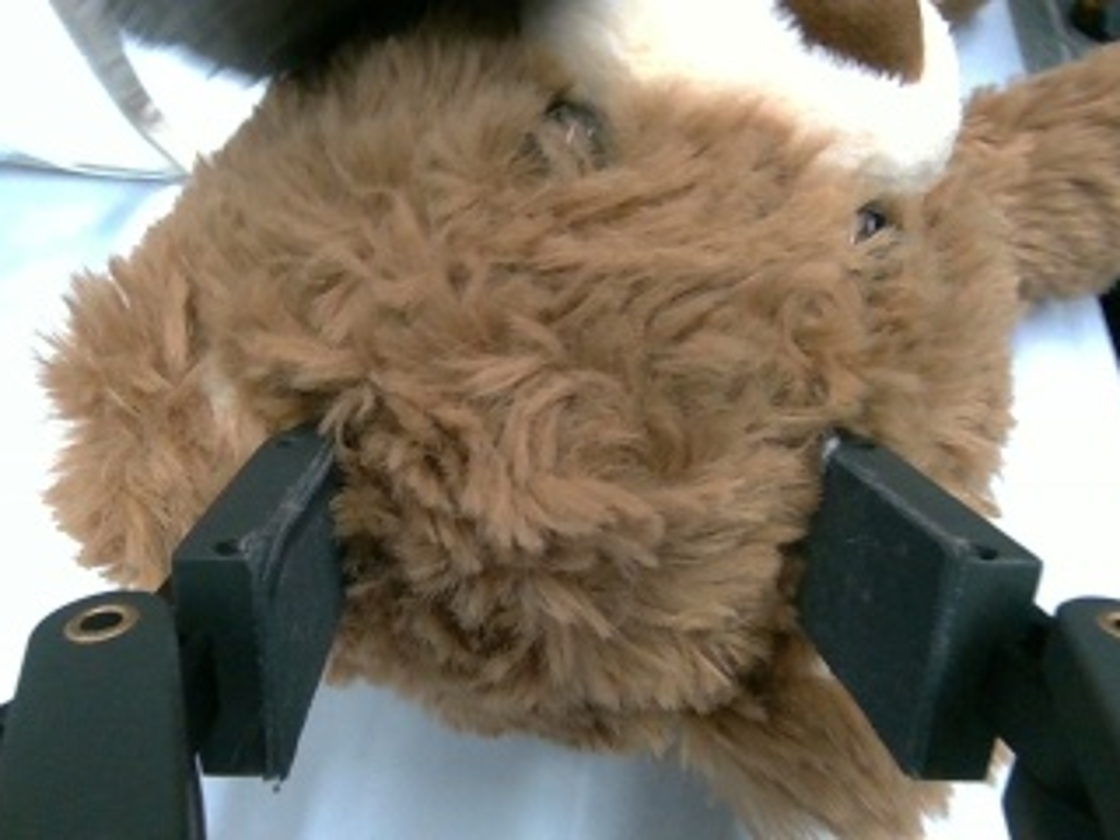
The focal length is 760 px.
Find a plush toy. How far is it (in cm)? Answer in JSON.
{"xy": [554, 253], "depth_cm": 8.2}
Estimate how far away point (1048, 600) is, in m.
0.15
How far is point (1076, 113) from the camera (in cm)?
17.0
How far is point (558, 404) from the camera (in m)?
0.08
